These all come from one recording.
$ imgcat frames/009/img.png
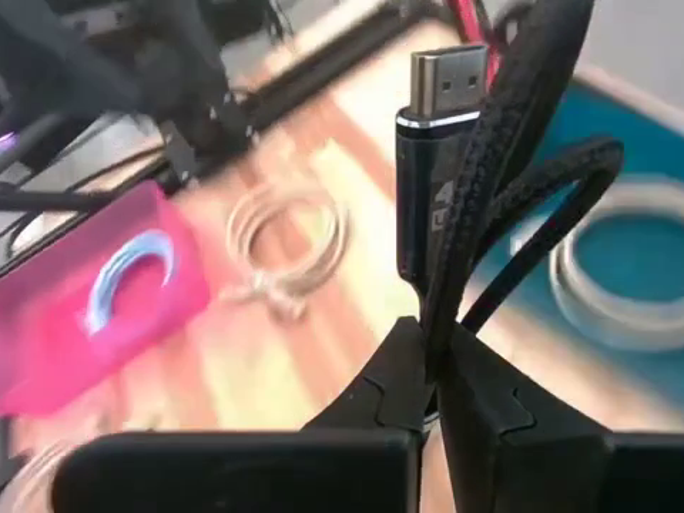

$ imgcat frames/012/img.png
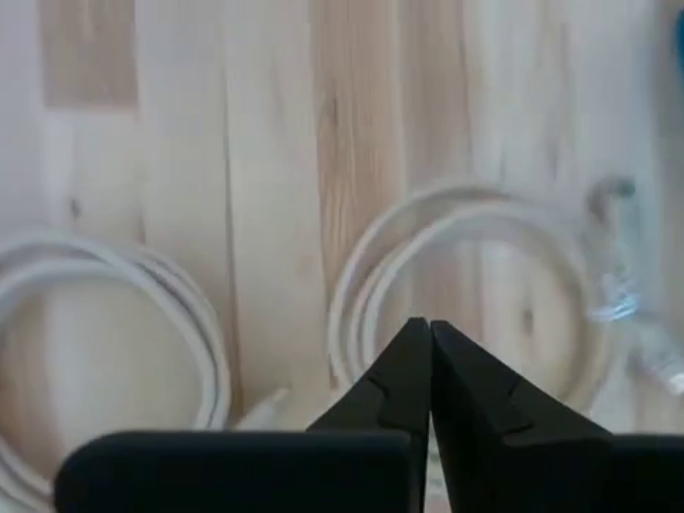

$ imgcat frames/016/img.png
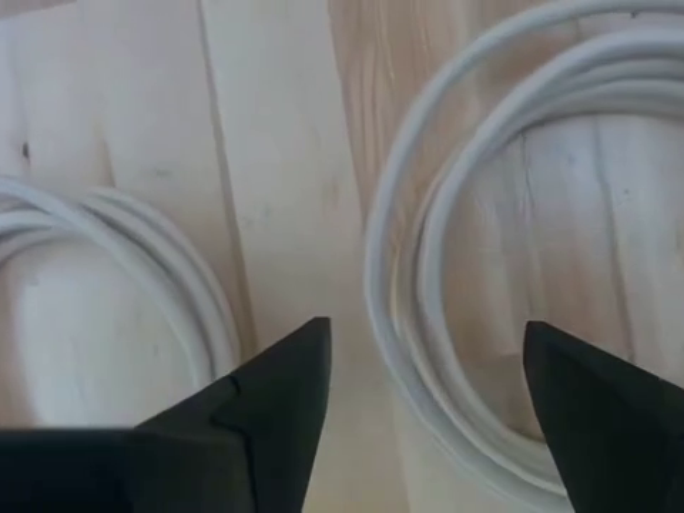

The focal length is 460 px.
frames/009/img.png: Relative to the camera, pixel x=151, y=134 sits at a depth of 31 inches.
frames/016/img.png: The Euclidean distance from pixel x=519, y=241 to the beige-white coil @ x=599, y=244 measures 1 inch.
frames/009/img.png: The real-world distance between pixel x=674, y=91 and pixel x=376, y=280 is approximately 63 inches.
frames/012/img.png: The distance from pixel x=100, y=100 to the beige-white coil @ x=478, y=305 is 9 inches.
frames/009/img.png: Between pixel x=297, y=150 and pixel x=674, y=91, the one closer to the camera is pixel x=297, y=150.
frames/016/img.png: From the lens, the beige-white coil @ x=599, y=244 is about 5 inches away.
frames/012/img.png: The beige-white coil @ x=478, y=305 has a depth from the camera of 9 inches.
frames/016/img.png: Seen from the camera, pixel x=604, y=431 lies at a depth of 3 inches.
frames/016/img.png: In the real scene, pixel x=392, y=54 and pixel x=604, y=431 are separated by 5 inches, point to point.
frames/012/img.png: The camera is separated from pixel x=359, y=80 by 9 inches.
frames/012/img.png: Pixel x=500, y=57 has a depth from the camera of 9 inches.
